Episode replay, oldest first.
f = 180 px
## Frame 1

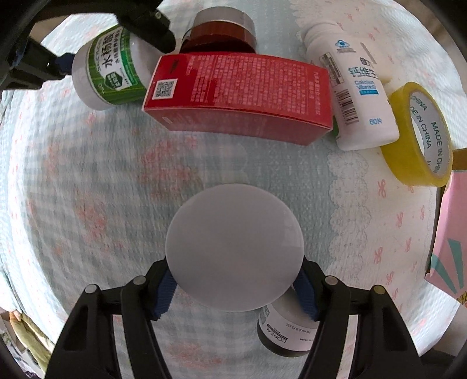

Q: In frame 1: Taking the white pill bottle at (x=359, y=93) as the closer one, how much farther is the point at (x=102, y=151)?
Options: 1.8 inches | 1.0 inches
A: 1.8 inches
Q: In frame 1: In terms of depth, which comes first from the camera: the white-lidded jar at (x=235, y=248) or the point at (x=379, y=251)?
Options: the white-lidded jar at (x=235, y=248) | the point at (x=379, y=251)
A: the white-lidded jar at (x=235, y=248)
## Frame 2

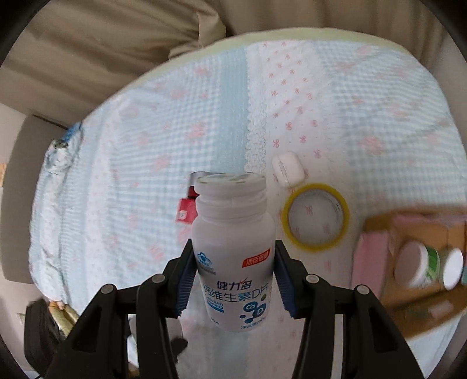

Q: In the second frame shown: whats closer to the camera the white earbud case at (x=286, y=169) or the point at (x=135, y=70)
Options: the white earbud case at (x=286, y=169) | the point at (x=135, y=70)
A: the white earbud case at (x=286, y=169)
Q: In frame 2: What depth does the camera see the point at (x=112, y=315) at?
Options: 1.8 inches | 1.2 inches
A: 1.8 inches
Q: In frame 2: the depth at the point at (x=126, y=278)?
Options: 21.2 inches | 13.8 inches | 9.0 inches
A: 13.8 inches
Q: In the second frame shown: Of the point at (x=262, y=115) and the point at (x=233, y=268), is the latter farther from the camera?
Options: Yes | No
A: No
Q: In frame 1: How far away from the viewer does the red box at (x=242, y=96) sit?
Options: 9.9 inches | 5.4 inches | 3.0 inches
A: 3.0 inches
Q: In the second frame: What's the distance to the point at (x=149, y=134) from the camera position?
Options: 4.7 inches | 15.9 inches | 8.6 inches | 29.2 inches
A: 15.9 inches
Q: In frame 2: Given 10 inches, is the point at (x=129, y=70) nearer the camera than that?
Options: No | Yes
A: No
